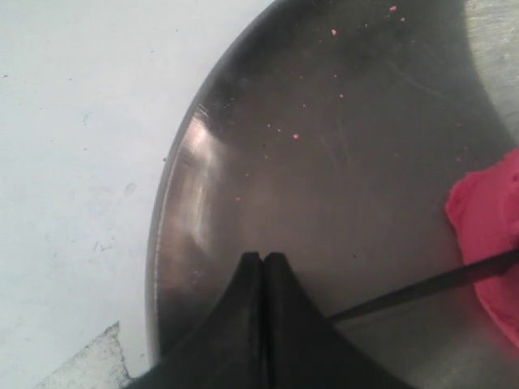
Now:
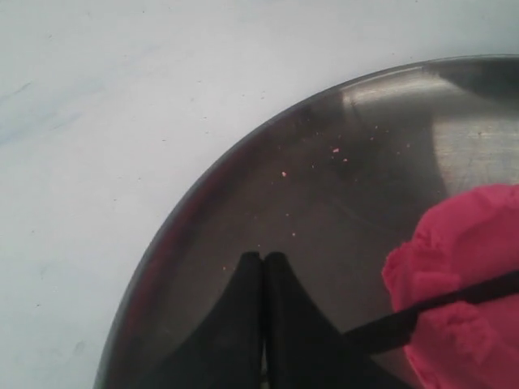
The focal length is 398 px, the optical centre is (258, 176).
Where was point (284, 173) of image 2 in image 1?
[334, 31]
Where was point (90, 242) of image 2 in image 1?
[130, 93]
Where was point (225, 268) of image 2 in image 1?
[269, 124]
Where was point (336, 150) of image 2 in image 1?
[392, 9]
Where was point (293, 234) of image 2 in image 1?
[342, 96]
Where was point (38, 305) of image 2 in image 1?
[85, 149]
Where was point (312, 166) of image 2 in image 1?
[365, 25]
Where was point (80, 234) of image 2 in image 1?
[119, 85]
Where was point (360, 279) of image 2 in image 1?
[406, 140]
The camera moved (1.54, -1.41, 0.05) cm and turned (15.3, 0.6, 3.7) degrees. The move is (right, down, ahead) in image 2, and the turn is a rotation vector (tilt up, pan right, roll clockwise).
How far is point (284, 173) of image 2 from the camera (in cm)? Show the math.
Match in image 1: (334, 31)
Lens distortion: small
Corrected for the turn = (334, 31) rotated by (-15.3, -0.6, -3.7) degrees = (320, 139)
Disparity in x = 320 − 284 = 36 px
Pixels from centre = 320 − 258 = 62 px
Depth = (focal length × move right − pixels from centre × move ahead) / disparity = (398 × 1.54 − 62 × 0.05) / 36 = (612.92 − 3.1) / 36 = 609.82 / 36 = 16.9 cm
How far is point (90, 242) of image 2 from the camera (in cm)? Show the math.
Match in image 1: (130, 93)
Lens distortion: small
Corrected for the turn = (130, 93) rotated by (-15.3, -0.6, -3.7) degrees = (126, 209)
Disparity in x = 126 − 90 = 36 px
Pixels from centre = 126 − 258 = -132 px
Depth = (focal length × move right − pixels from centre × move ahead) / disparity = (398 × 1.54 − (-132) × 0.05) / 36 = (612.92 − (-6.6)) / 36 = 619.52 / 36 = 17.2 cm
